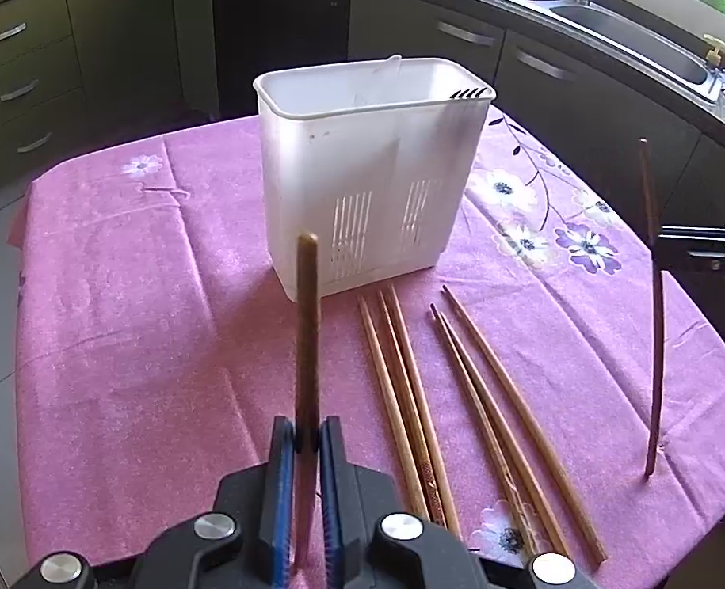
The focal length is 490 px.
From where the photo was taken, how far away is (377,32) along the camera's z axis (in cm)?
101.2

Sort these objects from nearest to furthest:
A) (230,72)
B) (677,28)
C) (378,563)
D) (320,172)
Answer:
(378,563)
(320,172)
(677,28)
(230,72)

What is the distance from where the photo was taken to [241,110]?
1.587m

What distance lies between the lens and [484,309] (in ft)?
1.241

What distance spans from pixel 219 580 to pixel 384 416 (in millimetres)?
245

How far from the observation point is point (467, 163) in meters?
0.322

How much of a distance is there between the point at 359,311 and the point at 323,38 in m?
1.029

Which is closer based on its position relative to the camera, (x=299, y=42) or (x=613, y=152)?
(x=613, y=152)

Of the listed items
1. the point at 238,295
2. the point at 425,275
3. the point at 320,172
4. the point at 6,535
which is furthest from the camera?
the point at 6,535

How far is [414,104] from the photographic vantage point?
26.2 centimetres

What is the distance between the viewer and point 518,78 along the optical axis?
842 millimetres

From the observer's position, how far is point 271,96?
10.93 inches

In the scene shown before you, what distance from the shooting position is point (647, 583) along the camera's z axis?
24.0cm

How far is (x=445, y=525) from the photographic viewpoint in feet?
0.851

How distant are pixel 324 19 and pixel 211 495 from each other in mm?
1166

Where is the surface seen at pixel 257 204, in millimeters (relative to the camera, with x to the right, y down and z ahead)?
(-95, -82, 432)

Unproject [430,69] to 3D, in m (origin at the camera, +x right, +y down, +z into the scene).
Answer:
(0.051, -0.159, 0.318)

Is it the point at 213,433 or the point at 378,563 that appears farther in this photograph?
the point at 213,433

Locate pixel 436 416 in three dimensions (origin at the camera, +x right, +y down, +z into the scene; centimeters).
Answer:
(5.0, 7.9, 31.1)

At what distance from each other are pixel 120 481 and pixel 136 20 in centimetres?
173.2

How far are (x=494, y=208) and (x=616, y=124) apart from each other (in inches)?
18.92

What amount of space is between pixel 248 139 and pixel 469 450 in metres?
0.391

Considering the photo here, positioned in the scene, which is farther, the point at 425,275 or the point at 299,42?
the point at 299,42
